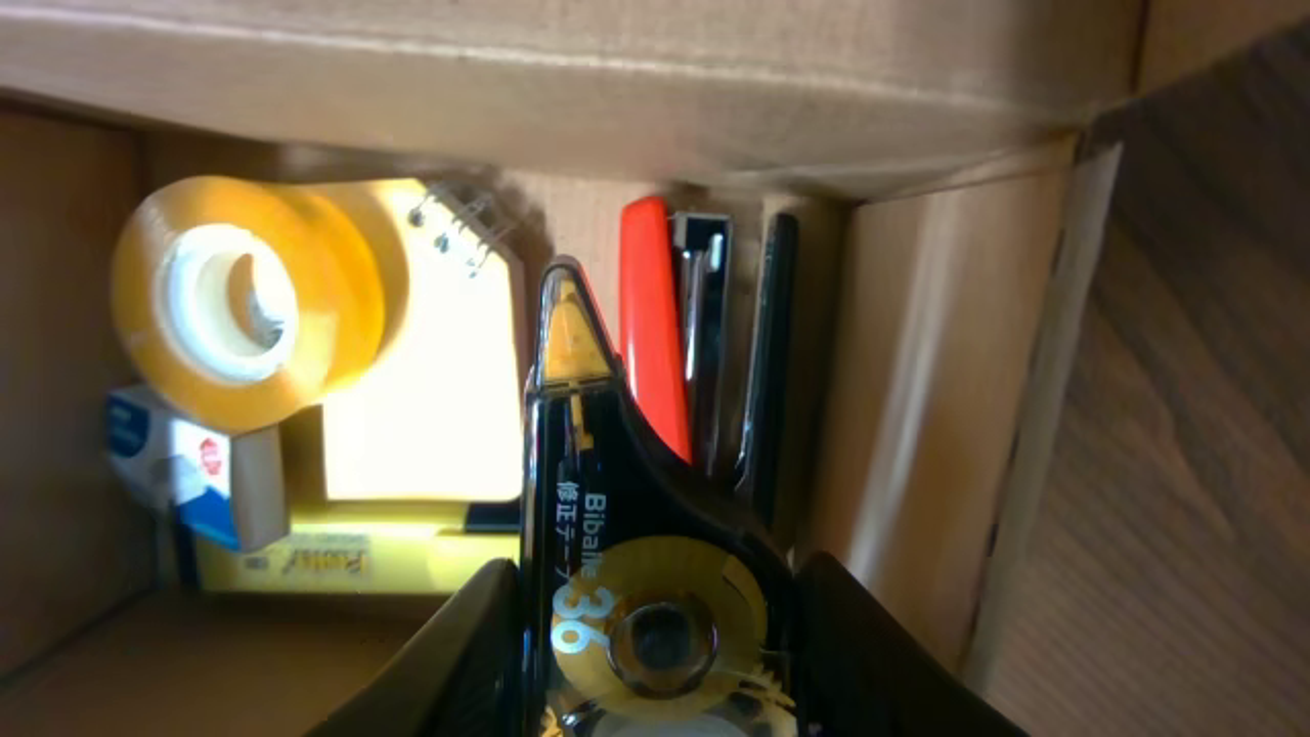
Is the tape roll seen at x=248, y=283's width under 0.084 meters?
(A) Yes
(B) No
A
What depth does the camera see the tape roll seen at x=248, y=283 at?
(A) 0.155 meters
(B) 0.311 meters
A
